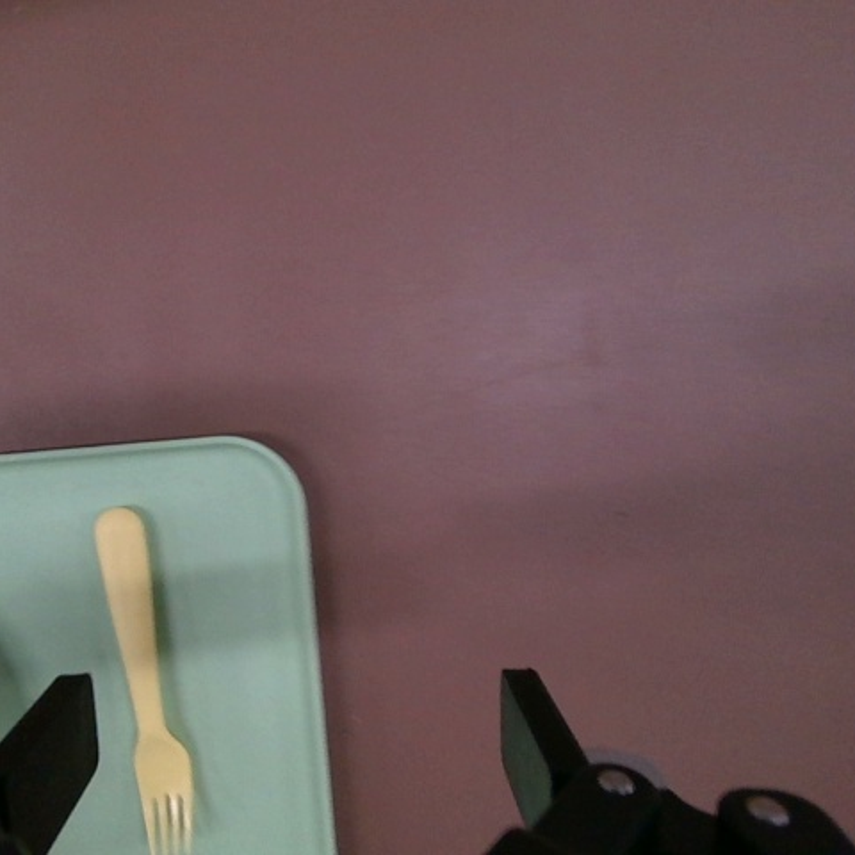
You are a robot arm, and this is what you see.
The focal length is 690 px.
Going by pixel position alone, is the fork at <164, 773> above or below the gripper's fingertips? below
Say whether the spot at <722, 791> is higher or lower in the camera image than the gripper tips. lower
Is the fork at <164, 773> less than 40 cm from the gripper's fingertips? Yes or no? yes
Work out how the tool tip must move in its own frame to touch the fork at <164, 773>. 7.1 cm to the left, 11.7 cm down, 14.2 cm forward
